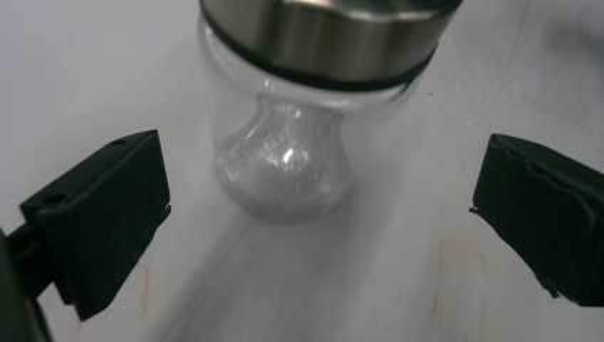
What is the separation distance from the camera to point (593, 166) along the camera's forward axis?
0.208 m

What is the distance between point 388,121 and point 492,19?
0.627ft

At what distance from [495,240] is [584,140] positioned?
0.423 ft

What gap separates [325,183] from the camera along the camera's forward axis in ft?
0.543

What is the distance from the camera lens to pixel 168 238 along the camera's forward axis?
0.449 feet

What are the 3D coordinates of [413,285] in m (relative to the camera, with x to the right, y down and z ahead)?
(0.052, 0.054, 0.145)

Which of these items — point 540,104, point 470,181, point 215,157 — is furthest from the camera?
point 540,104

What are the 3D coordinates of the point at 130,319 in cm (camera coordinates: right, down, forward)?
(-6.7, 5.8, 11.9)

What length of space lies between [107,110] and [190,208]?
0.248ft

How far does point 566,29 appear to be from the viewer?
303 millimetres

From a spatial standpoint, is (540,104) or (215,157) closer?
(215,157)

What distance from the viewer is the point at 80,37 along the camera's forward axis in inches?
7.49

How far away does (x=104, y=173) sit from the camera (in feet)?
0.212

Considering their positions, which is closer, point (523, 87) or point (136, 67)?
point (136, 67)

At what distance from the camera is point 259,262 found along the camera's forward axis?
0.138 metres

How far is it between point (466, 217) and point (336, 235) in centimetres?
7.6

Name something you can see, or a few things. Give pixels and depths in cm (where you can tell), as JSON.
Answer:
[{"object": "jar", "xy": [285, 167], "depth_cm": 16.5}, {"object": "lid", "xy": [324, 36]}]

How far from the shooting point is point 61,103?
0.164 m
